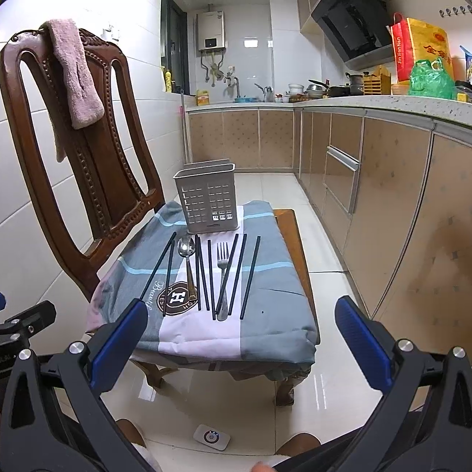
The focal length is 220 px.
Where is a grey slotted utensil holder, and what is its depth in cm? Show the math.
Pixel: (208, 198)
Endpoints: (203, 162), (211, 232)
Span in the image = sqrt((211 - 203)**2 + (232 - 162)**2) = 70 px
Real span ~ 18.3 cm
Depth = focal length * real span / span in the image = 220 * 18.3 / 70 = 57.5 cm
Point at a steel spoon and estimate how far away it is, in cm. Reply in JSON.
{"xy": [187, 251], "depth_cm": 49.4}
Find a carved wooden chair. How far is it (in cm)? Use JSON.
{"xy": [75, 153], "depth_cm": 31.9}
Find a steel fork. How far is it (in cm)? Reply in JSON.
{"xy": [223, 267], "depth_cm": 44.4}
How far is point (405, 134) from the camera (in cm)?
45.6
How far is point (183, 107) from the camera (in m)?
1.836
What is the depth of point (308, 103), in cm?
140.1
